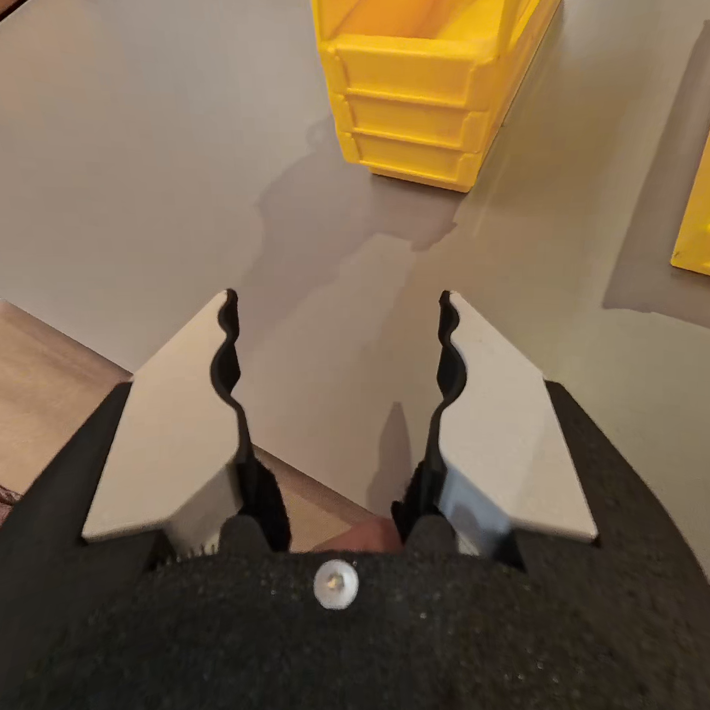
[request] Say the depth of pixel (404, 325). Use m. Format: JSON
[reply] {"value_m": 0.236}
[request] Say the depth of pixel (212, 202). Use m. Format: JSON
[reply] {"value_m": 0.306}
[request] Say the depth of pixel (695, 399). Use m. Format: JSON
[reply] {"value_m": 0.195}
